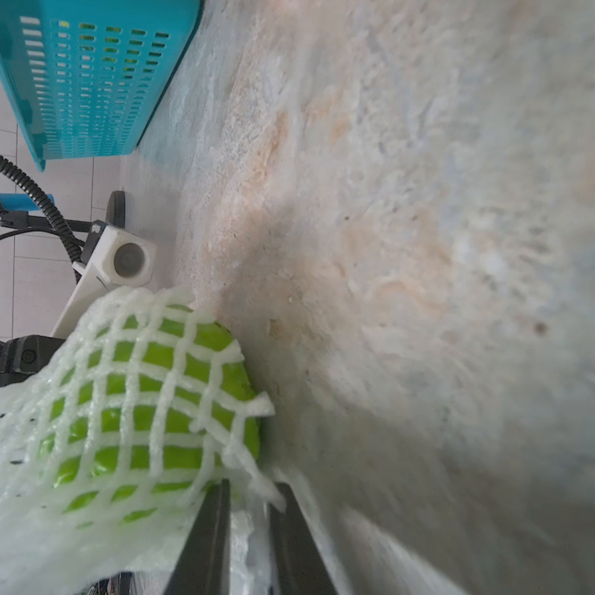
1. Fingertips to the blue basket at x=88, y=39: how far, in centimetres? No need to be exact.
23 centimetres
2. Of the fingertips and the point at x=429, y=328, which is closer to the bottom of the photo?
the fingertips
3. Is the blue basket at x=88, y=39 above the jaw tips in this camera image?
yes
